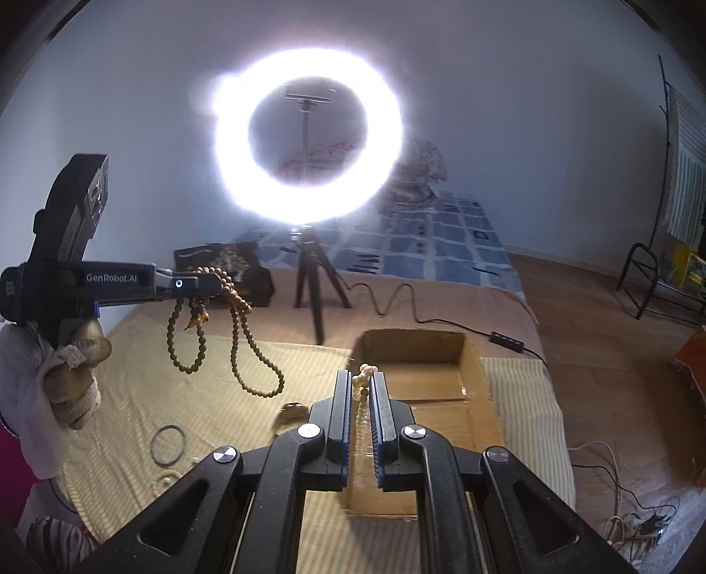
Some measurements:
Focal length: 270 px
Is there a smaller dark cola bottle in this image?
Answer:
nope
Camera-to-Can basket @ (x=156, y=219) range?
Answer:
The camera can't see the Can basket from here.
